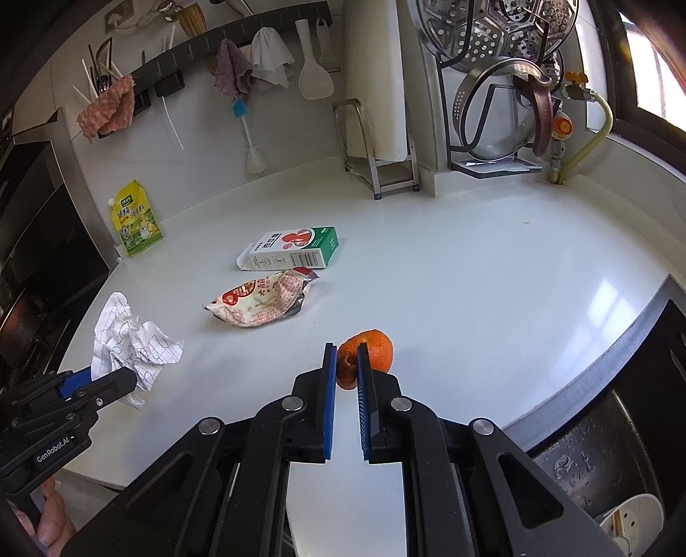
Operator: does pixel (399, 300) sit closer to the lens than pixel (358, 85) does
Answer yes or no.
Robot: yes
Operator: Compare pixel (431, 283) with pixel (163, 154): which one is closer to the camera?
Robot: Looks like pixel (431, 283).
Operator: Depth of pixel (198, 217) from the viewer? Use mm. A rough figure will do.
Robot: Pixel (198, 217) sits about 550mm away.
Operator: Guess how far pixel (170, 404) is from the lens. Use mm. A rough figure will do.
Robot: The camera is 189mm from pixel (170, 404).
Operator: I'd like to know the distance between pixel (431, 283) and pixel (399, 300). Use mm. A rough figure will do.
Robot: Estimated: 37mm.
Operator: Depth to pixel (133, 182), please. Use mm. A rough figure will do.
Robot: Roughly 453mm.
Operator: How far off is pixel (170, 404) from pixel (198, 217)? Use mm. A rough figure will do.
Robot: It comes to 500mm.
